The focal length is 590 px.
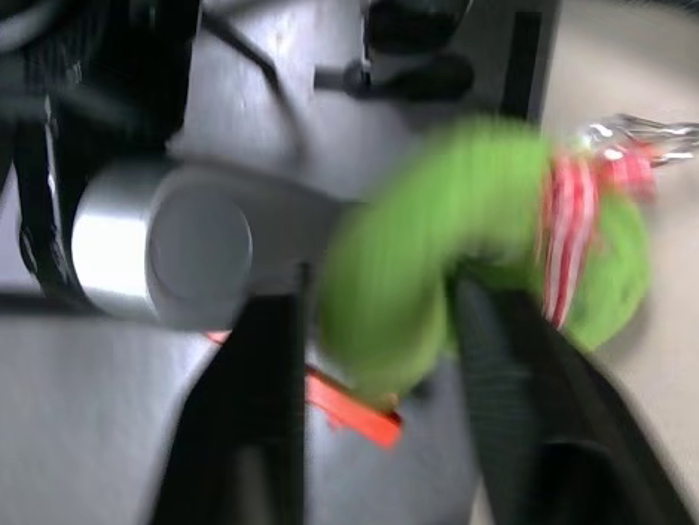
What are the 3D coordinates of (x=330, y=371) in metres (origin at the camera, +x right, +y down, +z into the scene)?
(-0.003, 0.019, 0.103)

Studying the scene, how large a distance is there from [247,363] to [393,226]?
35 millimetres

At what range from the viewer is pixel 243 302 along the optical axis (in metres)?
0.09

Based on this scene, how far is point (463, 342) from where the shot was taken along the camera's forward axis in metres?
0.09

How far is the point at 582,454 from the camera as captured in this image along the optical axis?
68mm

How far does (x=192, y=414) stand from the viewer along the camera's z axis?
0.07m

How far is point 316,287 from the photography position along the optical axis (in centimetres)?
10.0

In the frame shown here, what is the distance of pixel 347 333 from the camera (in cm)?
10.0

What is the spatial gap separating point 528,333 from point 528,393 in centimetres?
1.1

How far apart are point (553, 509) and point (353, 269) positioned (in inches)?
1.80

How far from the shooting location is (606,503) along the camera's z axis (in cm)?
6.7

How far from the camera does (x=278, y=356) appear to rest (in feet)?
0.26

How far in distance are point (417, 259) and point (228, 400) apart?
0.04 meters

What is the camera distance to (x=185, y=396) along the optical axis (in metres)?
0.07

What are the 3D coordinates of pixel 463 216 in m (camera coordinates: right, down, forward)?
(0.019, -0.008, 0.098)

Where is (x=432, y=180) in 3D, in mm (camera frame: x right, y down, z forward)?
(14, -14, 98)

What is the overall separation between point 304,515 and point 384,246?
0.138 feet
